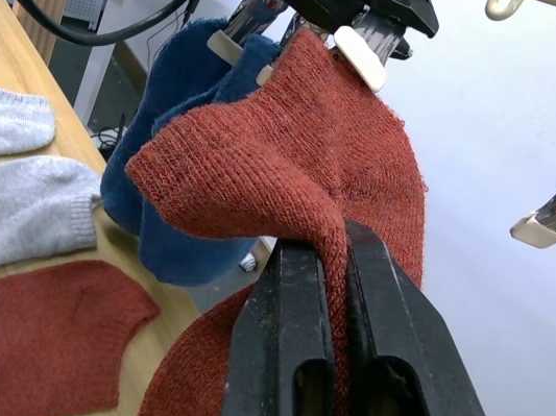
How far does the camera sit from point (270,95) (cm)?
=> 10.7
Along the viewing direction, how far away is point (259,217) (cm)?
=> 7.9
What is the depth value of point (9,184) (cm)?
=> 28.3
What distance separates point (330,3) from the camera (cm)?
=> 13.9
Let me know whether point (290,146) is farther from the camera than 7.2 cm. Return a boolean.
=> True
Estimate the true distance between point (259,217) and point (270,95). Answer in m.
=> 0.042
